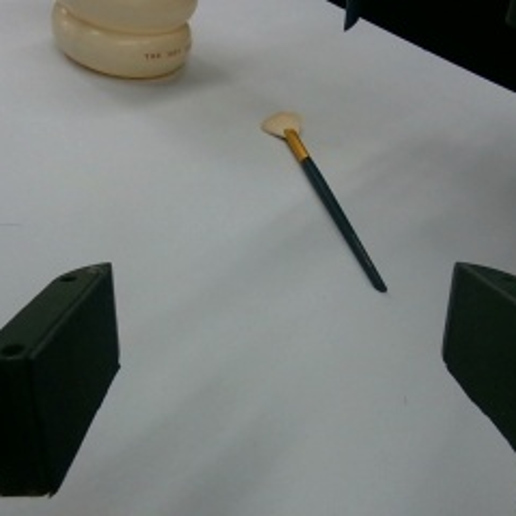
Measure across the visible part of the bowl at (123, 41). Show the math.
Physical size ≈ 9.4 cm
Edge pixels: (54, 39), (190, 39)
Size in pixels = 190 - 54 = 136 px
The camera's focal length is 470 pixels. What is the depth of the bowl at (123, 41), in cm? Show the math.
Depth = focal length * physical size / size in pixels = 470 * 9.4 / 136 = 32.5 cm
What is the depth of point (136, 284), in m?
0.211
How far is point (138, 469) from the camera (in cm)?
15.6
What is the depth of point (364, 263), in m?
0.248
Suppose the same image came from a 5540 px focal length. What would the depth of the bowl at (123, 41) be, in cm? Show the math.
Depth = focal length * physical size / size in pixels = 5540 * 9.4 / 136 = 382.9 cm
